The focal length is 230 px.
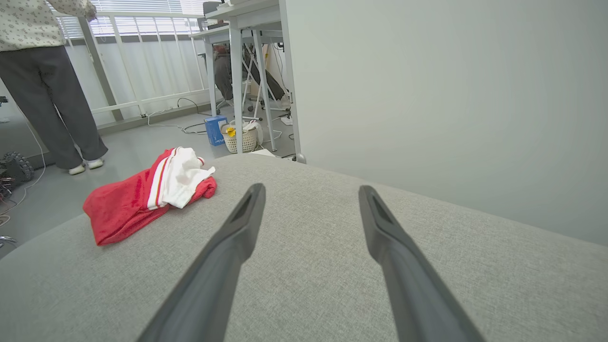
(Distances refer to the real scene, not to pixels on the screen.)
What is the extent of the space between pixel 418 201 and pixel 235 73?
996 mm

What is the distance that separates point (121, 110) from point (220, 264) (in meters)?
2.80

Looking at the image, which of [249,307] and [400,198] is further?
[400,198]

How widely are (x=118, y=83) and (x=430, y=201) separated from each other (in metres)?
2.76

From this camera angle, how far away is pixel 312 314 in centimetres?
17.8

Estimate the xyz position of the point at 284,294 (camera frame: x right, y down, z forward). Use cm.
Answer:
(-1.7, 10.4, 19.6)

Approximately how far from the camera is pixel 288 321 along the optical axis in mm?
176

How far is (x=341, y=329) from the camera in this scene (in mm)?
166

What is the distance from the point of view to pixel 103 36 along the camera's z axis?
1.94 m

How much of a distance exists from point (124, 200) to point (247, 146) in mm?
1135

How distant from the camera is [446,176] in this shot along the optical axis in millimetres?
478

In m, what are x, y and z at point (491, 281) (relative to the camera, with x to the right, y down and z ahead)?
(0.153, 0.091, 0.188)

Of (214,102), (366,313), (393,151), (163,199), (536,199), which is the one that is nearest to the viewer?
(366,313)

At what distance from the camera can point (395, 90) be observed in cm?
48.0

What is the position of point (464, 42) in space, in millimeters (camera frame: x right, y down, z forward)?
(262, -211, 374)

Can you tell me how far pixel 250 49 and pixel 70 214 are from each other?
1.80 metres

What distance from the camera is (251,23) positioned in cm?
87.5

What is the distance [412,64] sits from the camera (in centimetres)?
44.1

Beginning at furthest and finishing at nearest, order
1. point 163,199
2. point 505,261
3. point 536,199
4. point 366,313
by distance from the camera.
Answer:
point 536,199 > point 163,199 > point 505,261 > point 366,313

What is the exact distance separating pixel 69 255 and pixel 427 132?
602 millimetres

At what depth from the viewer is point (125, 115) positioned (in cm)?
222.7

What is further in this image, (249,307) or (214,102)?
(214,102)

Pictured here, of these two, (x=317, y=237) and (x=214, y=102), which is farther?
(x=214, y=102)
